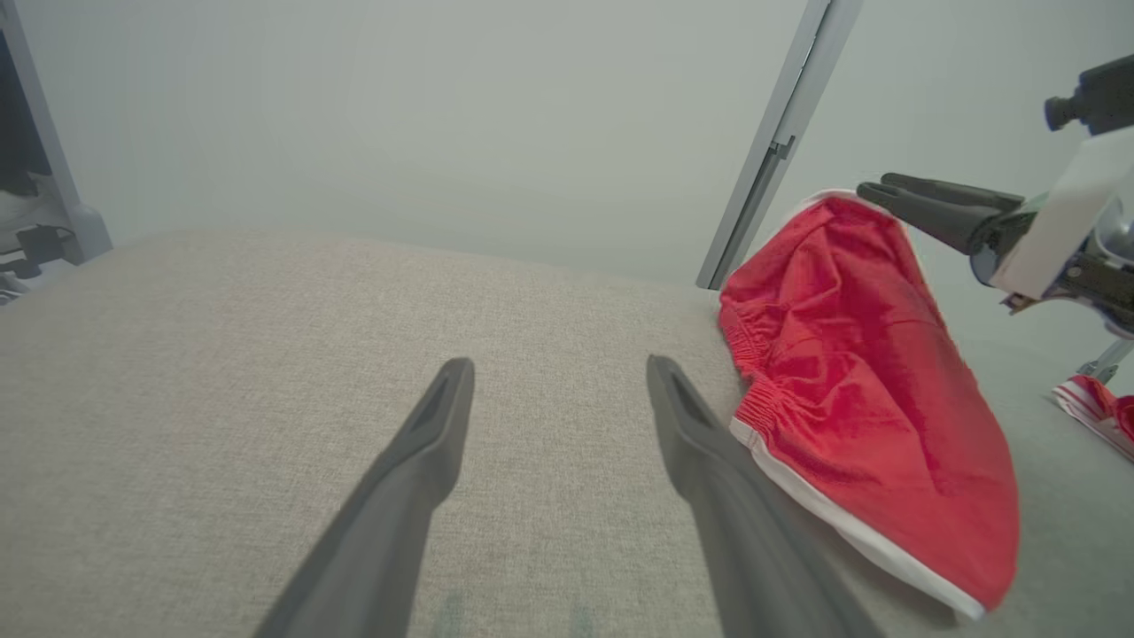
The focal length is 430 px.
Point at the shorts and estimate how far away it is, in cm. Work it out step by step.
Pixel: (851, 382)
Edges: (774, 236), (951, 607)
Span in the image = √((951 − 774)² + (607 − 236)²) = 411 px
True span ≈ 25.1 cm
Distance from the camera = focal length × true span / span in the image = 430 × 25.1 / 411 = 26.3 cm
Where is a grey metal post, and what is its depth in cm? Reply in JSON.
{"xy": [771, 150], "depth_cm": 65.6}
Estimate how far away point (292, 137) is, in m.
0.581
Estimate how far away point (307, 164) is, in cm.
60.2
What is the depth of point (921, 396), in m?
0.235
